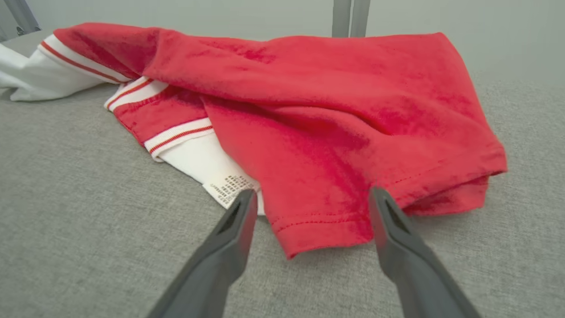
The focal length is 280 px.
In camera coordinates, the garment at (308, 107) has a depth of 17.3 cm.
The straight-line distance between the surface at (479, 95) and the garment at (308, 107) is 18.6 cm.
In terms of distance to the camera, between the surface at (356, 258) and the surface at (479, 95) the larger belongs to the surface at (479, 95).
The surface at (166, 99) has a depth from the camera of 24.4 cm.
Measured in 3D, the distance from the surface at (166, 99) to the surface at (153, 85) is 2.0 cm.
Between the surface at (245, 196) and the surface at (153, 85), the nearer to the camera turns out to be the surface at (245, 196).
